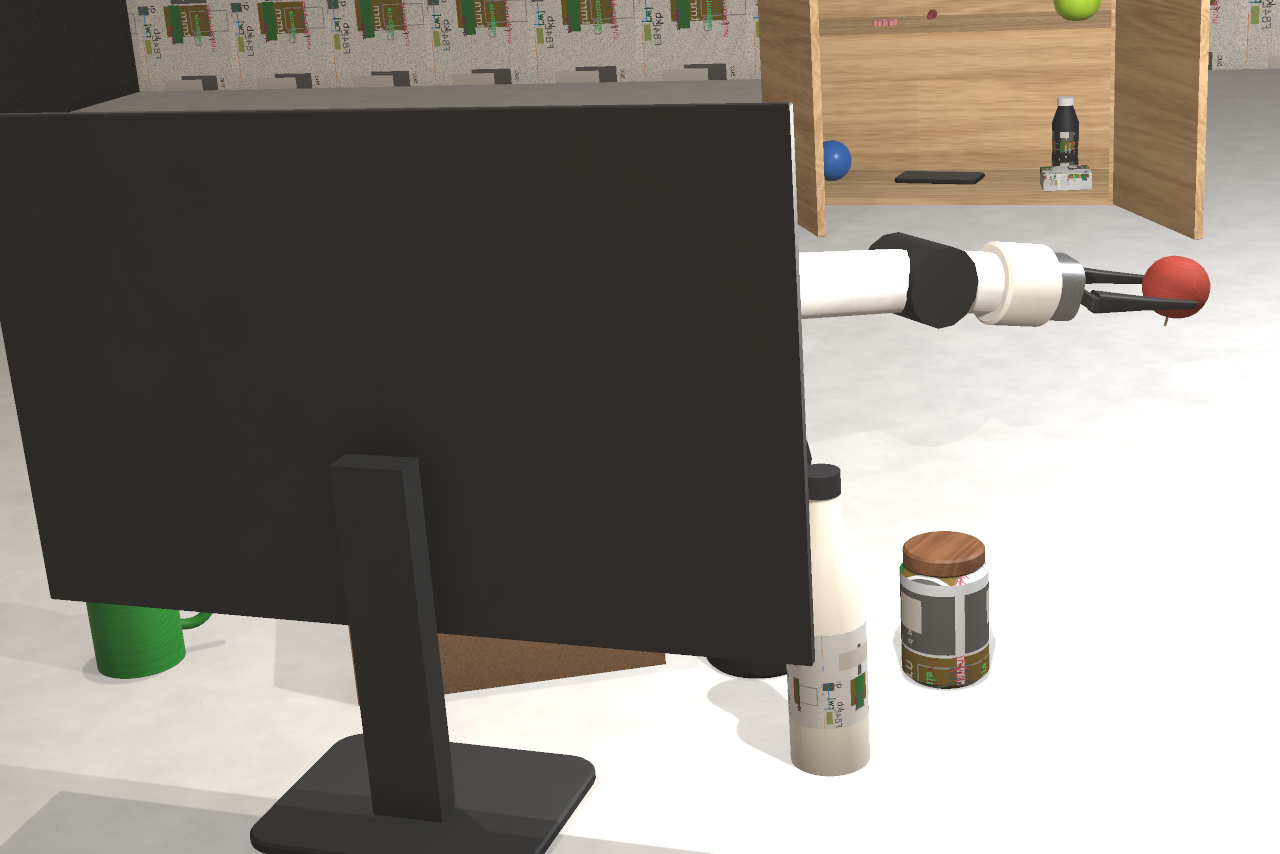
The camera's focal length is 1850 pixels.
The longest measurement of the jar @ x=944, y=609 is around 0.13 meters.
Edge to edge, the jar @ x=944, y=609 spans 0.07 meters.
